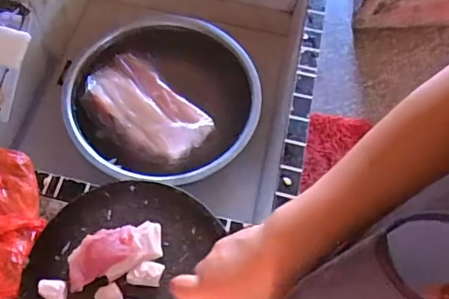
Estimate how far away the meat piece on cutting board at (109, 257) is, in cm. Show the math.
Opposite edges: (68, 267), (161, 239)
True size ≈ 11.6 cm
Size in the image = √((161 − 68)² + (267 − 239)²) = 97 px
Focal length ≈ 480 px
Depth = focal length × true size ÷ size in the image = 480 × 11.6 ÷ 97 = 57.4 cm
